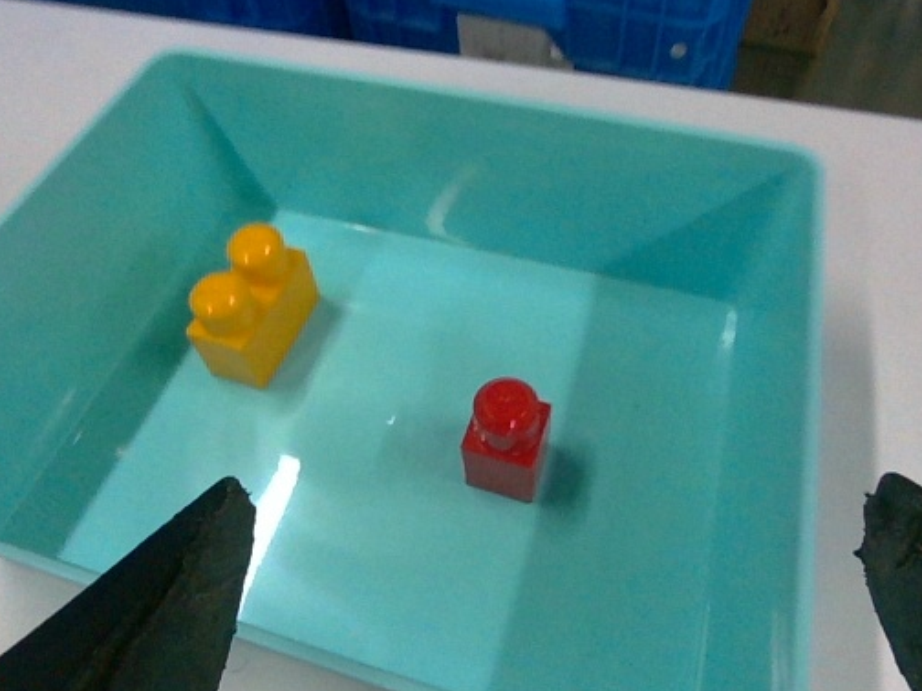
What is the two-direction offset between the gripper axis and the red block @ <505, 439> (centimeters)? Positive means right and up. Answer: [-0.2, -11.4]
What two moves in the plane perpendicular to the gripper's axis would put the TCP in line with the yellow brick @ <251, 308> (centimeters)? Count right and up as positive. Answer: [-11.6, -9.1]
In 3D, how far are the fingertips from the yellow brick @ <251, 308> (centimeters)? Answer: 25.7
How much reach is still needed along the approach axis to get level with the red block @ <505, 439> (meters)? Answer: 0.148
